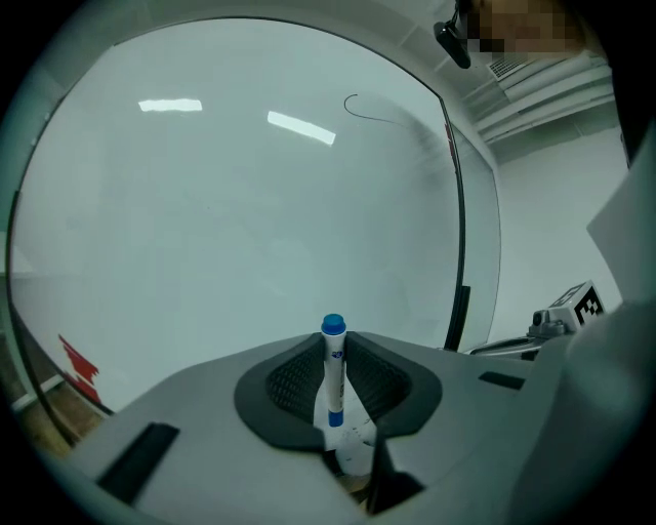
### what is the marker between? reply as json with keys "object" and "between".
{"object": "marker", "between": "the two black gripper fingers"}

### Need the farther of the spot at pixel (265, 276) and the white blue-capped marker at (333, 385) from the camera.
spot at pixel (265, 276)

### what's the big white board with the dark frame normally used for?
it's normally used for writing or drawing on with dry-erase markers that can be wiped off.

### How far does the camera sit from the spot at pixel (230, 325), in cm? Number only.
12.7

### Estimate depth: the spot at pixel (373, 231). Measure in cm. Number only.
17.8

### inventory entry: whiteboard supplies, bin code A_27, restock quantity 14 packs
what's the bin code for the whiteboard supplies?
the bin code for the whiteboard supplies is A_27.

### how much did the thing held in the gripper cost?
can't tell from the photo.

